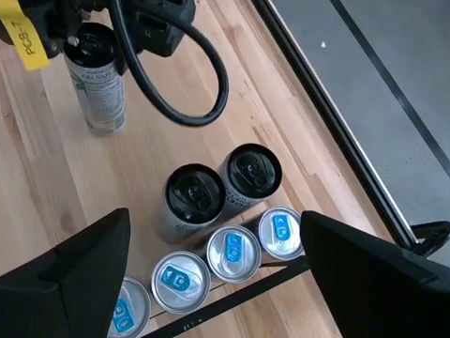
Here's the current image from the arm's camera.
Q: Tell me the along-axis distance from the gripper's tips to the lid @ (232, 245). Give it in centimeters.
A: about 14.1 centimeters
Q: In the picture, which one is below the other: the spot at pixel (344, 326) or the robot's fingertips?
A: the spot at pixel (344, 326)
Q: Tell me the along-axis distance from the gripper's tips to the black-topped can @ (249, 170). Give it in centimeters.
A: about 17.2 centimeters
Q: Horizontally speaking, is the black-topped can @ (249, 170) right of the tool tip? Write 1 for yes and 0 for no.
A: 1
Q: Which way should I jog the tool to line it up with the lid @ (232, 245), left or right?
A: right
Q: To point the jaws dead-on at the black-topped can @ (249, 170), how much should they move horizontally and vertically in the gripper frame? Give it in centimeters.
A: right: 4.1 centimeters; down: 4.6 centimeters
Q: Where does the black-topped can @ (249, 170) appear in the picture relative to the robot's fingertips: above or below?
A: above
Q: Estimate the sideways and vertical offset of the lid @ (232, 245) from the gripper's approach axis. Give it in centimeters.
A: right: 2.5 centimeters; down: 10.8 centimeters
